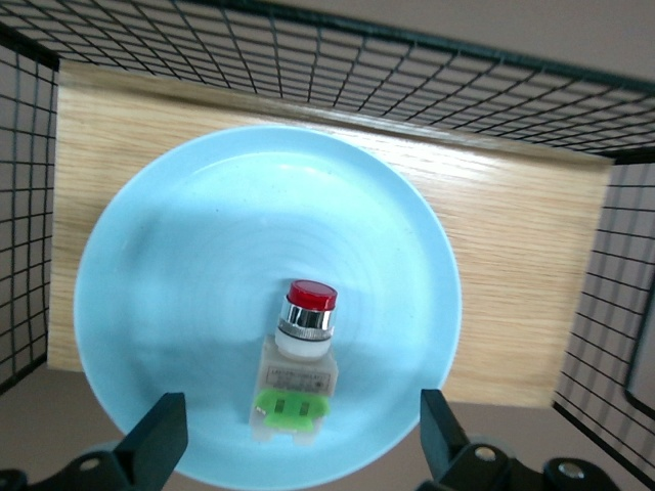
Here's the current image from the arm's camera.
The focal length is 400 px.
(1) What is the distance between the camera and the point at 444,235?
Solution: 19.9 centimeters.
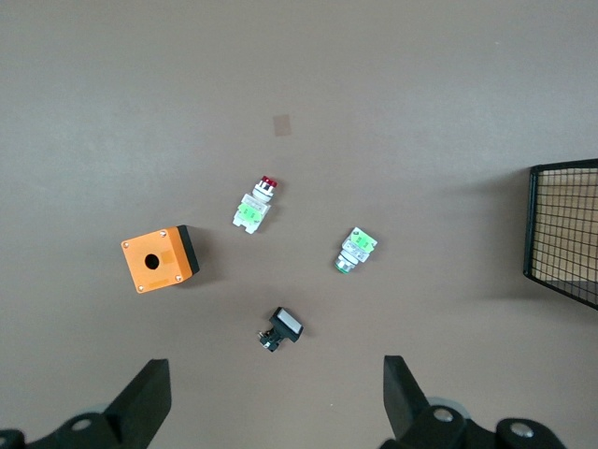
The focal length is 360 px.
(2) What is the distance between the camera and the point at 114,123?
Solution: 54.5 centimeters.
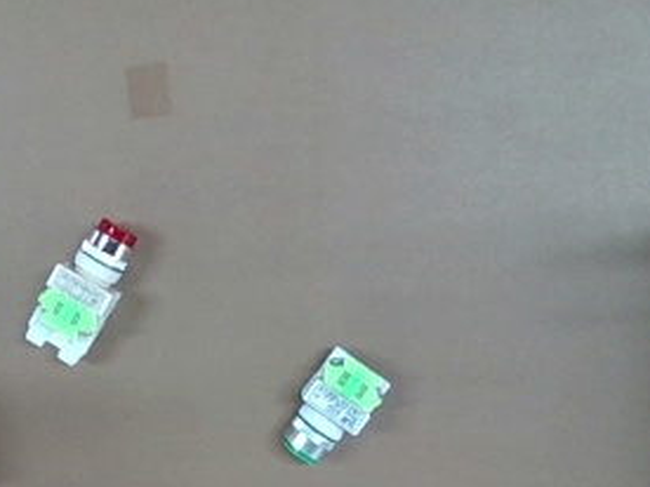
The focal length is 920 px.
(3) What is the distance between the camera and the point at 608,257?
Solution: 53.9 centimeters.
